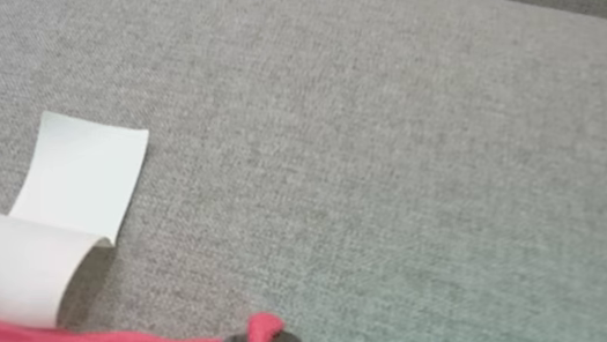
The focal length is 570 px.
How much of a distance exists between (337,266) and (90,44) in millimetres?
95

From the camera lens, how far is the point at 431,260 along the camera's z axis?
0.121 meters

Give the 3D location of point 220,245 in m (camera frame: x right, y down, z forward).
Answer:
(-0.017, 0.015, 0.119)

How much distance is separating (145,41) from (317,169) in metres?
0.065

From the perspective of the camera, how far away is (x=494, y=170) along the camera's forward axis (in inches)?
5.50

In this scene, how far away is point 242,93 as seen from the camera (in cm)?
15.2

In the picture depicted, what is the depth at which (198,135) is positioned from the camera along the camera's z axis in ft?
0.462

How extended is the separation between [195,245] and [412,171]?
5.3cm

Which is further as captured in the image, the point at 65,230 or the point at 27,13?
the point at 27,13

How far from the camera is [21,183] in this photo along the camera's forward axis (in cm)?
12.7

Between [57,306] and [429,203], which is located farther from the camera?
[429,203]

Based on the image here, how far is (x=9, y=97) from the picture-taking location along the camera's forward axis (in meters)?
0.146

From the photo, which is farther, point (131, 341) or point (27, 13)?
point (27, 13)

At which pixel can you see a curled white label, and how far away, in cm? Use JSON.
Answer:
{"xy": [22, 266], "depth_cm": 10.6}

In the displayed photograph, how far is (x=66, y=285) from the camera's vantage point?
110 mm

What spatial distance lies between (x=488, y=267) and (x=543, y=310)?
1.4cm

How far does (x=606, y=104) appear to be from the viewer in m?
0.161

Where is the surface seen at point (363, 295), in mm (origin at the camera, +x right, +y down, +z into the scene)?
(12, 25, 114)
